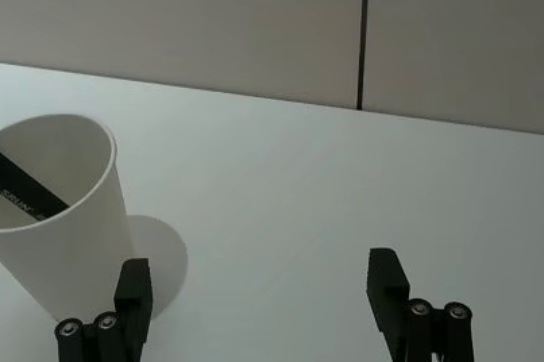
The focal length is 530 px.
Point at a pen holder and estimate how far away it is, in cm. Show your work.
Position in the image: (68, 255)
Endpoints: (5, 265), (115, 154)
Size in pixels = sqrt((115 - 5)^2 + (265 - 154)^2) = 156 px
True size: about 7.8 cm
Depth = focal length * true size / size in pixels = 530 * 7.8 / 156 = 26.5 cm
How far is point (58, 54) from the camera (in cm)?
54.0
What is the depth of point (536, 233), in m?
0.366
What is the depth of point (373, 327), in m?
0.327
